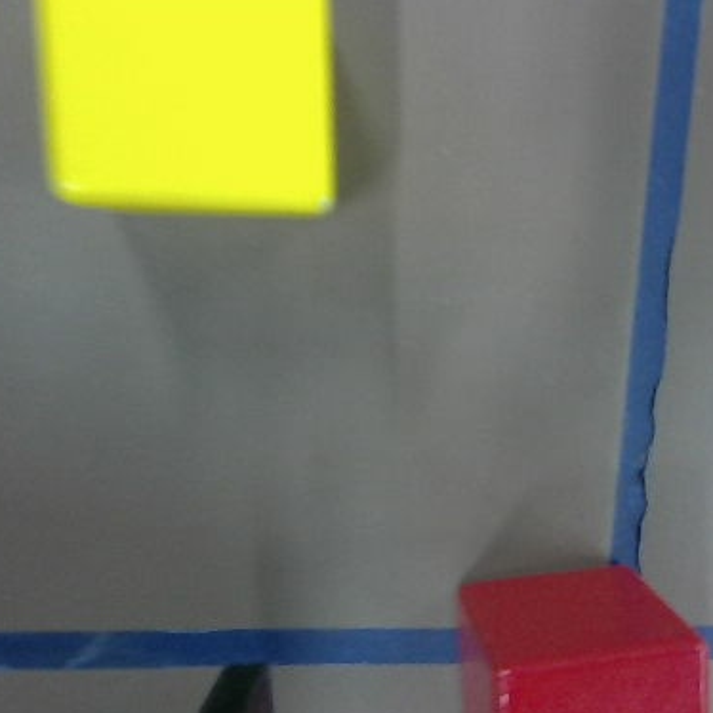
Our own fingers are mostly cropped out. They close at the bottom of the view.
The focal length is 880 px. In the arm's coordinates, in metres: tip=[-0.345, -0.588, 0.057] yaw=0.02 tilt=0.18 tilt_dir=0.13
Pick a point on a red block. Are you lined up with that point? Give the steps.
Red block: at (582, 672)
Spot straight below the gripper: (465, 556)
Gap right in the picture ≈ 0.018 m
Gap up in the picture ≈ -0.012 m
Picture right, in the arm's axes = (cos(yaw), sin(yaw)) = (cos(0.02), sin(0.02)) = (1.000, 0.020)
Picture up, in the arm's axes = (-sin(yaw), cos(yaw)) = (-0.020, 1.000)
Move = gap right × picture right + gap up × picture up = 0.018 × (1.000, 0.020) + (-0.012) × (-0.020, 1.000) = (0.018, -0.012) m
New position = tip + move = (-0.345, -0.588) + (0.018, -0.012) = (-0.327, -0.600) m
Distance to move = √(0.018² + (-0.012)²) = 0.022 m
Lined up (within 0.02 m)? 0.022 ≥ 0.02, so no
